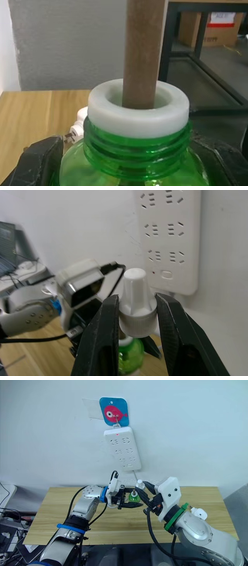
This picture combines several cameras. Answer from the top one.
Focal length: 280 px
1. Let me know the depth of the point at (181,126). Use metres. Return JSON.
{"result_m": 0.064}
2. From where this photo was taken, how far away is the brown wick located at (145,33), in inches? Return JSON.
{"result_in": 2.4}
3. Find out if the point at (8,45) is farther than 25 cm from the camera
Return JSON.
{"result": true}
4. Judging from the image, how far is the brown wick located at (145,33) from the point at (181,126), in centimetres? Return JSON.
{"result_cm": 2.2}
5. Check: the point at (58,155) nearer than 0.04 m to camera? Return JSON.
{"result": false}
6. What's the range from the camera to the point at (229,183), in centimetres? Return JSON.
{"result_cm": 6.6}
